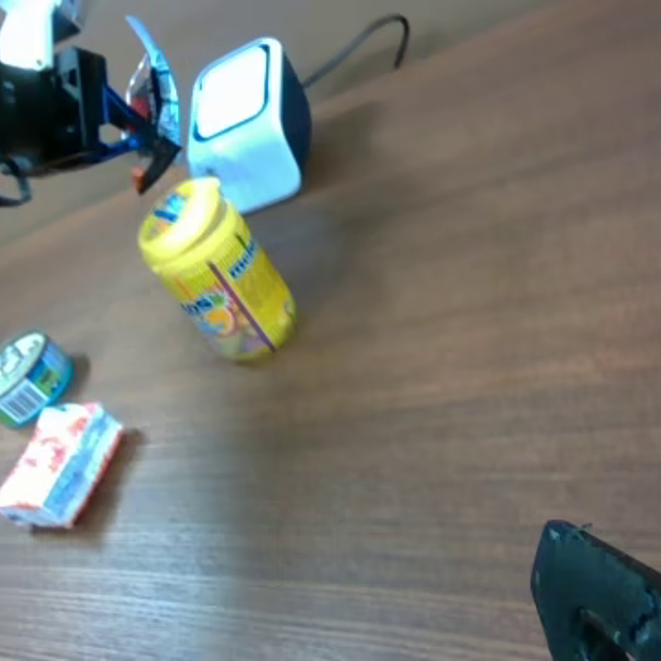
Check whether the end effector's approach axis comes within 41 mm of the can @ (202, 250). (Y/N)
Y
